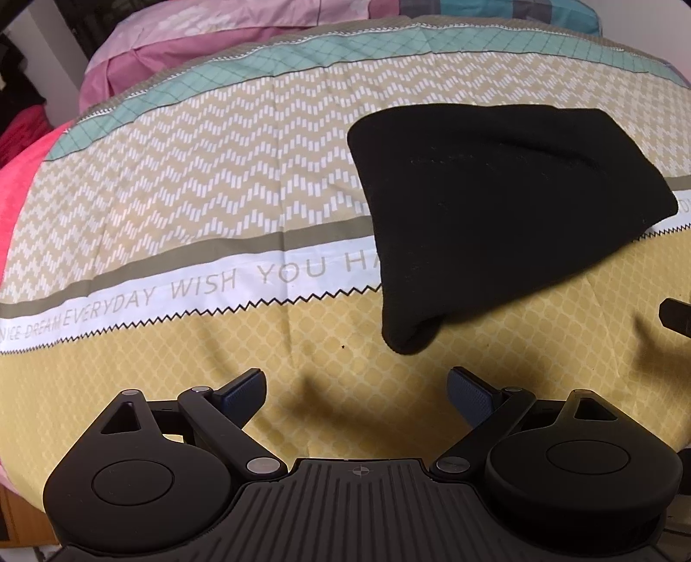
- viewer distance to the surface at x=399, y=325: 189 mm
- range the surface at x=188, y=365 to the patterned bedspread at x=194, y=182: 195 mm
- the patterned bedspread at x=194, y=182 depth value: 292 mm
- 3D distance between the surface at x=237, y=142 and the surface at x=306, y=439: 304 mm
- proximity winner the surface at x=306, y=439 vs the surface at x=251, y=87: the surface at x=306, y=439
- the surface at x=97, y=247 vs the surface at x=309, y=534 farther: the surface at x=97, y=247
